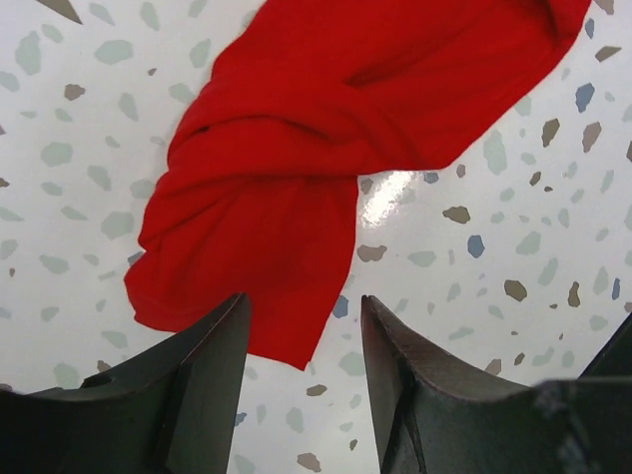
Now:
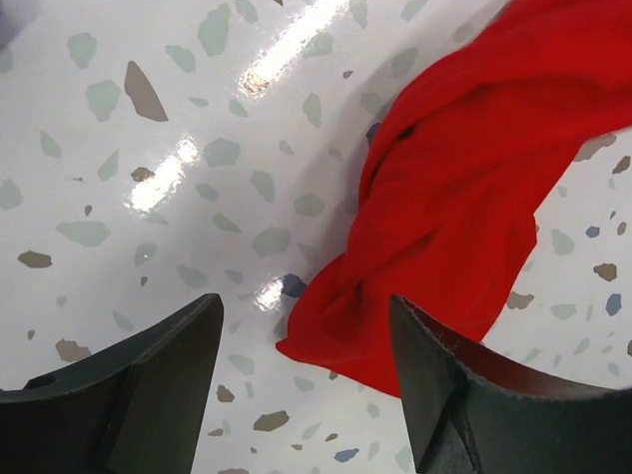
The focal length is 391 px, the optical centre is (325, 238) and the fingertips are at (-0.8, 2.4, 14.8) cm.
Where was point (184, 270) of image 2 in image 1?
[46, 259]
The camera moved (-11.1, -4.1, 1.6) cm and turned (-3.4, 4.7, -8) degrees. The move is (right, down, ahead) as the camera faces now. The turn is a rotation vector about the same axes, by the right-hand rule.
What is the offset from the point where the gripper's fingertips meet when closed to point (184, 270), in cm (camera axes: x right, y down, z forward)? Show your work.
Same point in image 1: (46, 259)
Lens distortion: small
With the camera's turn undone = (46, 259) rotated by (3.4, -4.7, 8) degrees = (-5, 192)
Parallax in x = -5 - 184 = -189 px
Pixels from centre = -5 - 325 = -330 px
Depth = (focal length × move right - pixels from centre × move ahead) / parallax = (391 × (-11.1) - (-330) × 1.6) / (-189) = (-4340.1 - (-528)) / (-189) = -3812.1 / (-189) = 20.2 cm
Right of the camera = (x - centre x) × depth / focal length = (184 - 325) × 20.2 / 391 = -7.3 cm
Down from the camera = (y - centre y) × depth / focal length = (270 - 238) × 20.2 / 391 = 1.7 cm
From the fingertips = (right, down, depth) - fingertips = (-7.3, 1.7, 20.2) - (-0.8, 2.4, 14.8) = (-6.5, -0.7, 5.4) cm
Between the fingers? no
